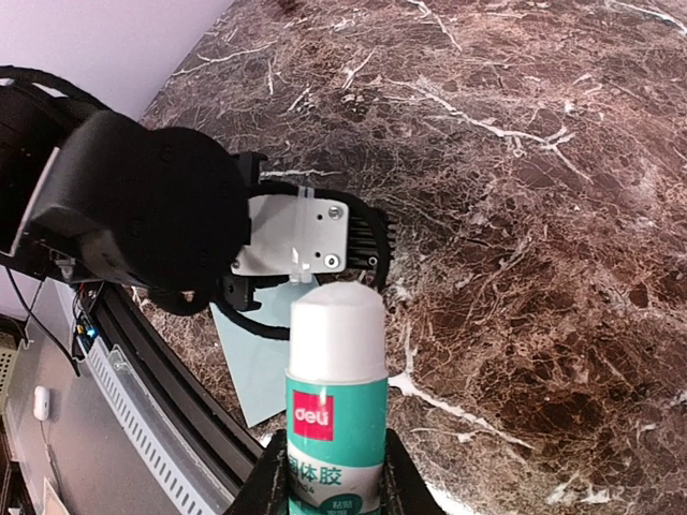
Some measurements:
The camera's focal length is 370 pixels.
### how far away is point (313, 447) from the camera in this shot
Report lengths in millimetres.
70

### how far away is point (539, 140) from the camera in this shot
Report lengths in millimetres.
258

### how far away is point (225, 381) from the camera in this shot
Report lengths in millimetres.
314

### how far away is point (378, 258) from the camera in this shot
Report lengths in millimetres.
192

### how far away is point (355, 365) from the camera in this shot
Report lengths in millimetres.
72

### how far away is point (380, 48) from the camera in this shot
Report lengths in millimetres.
380

